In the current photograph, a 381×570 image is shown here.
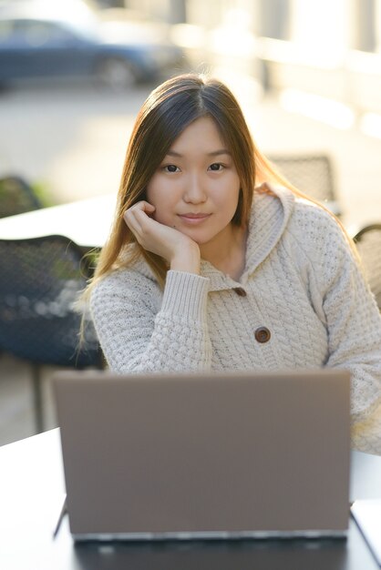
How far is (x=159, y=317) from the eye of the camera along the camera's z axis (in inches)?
92.3

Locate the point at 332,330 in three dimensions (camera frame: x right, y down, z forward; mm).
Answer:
(274, 89, 2575)

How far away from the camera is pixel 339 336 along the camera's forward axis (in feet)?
8.39

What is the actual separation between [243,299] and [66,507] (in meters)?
0.77

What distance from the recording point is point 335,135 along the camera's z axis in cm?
1324

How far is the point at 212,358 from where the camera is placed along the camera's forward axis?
98.9 inches

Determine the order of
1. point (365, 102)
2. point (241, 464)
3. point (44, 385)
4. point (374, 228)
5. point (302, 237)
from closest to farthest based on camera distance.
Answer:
1. point (241, 464)
2. point (302, 237)
3. point (374, 228)
4. point (44, 385)
5. point (365, 102)

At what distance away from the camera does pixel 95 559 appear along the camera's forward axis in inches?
71.1

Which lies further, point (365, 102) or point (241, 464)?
point (365, 102)

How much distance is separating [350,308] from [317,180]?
7.88 ft

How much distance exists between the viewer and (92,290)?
2518 mm

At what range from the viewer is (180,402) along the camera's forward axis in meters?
1.64

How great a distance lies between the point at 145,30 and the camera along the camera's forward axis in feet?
68.2

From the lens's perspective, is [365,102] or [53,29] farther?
[53,29]

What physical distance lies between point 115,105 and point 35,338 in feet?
45.6

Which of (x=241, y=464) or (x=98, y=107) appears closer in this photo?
(x=241, y=464)

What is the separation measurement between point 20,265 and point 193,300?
1.89 meters

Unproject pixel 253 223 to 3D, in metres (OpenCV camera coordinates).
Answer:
(0.13, -0.12, 2.70)

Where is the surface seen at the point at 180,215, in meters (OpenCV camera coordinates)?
(-0.02, -0.13, 2.50)

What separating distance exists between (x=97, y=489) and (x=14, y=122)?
14731mm

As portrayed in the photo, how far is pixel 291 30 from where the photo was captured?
1742cm

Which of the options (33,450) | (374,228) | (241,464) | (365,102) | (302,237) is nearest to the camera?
(241,464)

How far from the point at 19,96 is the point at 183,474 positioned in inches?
729
